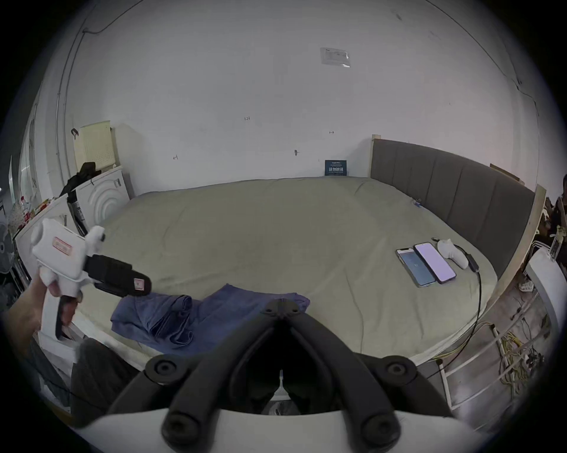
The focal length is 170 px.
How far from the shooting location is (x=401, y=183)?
76.1 cm

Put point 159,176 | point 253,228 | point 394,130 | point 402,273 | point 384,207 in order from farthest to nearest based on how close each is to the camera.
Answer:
1. point 159,176
2. point 394,130
3. point 384,207
4. point 253,228
5. point 402,273

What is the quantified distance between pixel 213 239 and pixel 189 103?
1150 millimetres

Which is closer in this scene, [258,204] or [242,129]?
[258,204]

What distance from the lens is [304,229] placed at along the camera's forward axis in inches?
21.60

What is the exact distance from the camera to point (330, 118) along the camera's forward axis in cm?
103.1

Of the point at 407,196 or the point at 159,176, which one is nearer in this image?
the point at 407,196

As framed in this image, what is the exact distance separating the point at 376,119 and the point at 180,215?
4.881 ft

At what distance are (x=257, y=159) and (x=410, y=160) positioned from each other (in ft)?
3.32

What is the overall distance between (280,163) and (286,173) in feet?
0.29

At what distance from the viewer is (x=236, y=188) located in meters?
1.02

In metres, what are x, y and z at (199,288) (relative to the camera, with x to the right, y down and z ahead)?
(-0.196, 0.145, 0.346)

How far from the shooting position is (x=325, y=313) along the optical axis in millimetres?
294

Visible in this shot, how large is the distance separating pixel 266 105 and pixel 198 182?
0.80 meters

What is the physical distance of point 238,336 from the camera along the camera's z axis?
0.219ft

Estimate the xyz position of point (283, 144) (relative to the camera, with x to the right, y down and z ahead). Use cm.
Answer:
(0.0, -60.1, 112.7)

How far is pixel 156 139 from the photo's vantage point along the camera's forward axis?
1.02 m

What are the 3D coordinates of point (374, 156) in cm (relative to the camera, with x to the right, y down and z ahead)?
(66.8, -52.4, 105.6)

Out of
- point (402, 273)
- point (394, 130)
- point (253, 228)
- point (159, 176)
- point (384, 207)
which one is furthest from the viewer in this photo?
point (159, 176)

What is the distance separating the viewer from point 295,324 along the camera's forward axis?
0.08 m

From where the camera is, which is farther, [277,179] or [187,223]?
[277,179]

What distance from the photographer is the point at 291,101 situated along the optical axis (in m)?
0.97

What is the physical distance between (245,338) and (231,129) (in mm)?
1297
